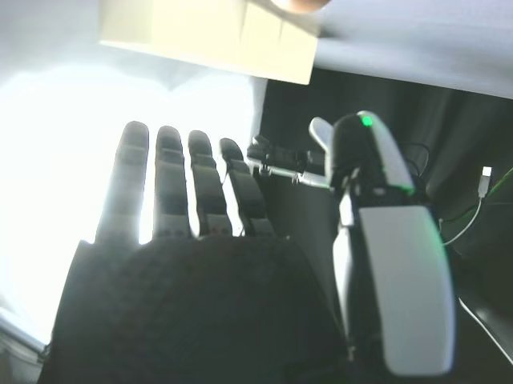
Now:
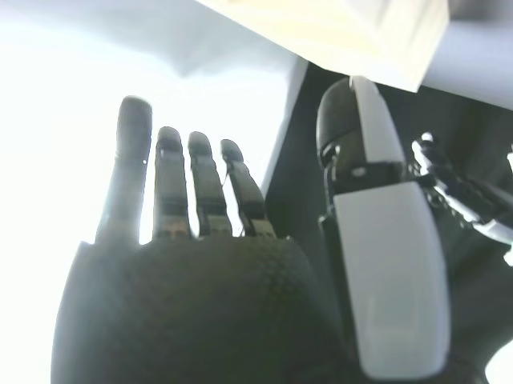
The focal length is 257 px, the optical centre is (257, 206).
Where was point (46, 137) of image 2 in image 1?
[96, 142]
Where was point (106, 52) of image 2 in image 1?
[124, 92]
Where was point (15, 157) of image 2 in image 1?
[81, 153]
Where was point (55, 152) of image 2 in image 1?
[101, 150]
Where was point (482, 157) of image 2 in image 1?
[417, 129]
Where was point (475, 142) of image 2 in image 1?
[410, 118]
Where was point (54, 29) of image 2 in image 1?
[98, 84]
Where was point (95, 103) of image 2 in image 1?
[121, 121]
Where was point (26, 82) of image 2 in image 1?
[86, 112]
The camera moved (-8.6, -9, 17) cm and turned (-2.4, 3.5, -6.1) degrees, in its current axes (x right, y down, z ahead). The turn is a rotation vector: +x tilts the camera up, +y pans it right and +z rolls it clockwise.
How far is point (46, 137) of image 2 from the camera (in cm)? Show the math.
Match in image 1: (96, 142)
Lens distortion: too large to triangulate
Estimated depth ~ 22.5 cm
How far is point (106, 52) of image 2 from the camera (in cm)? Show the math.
Match in image 1: (124, 92)
Lens distortion: too large to triangulate
Estimated depth ~ 22.6 cm
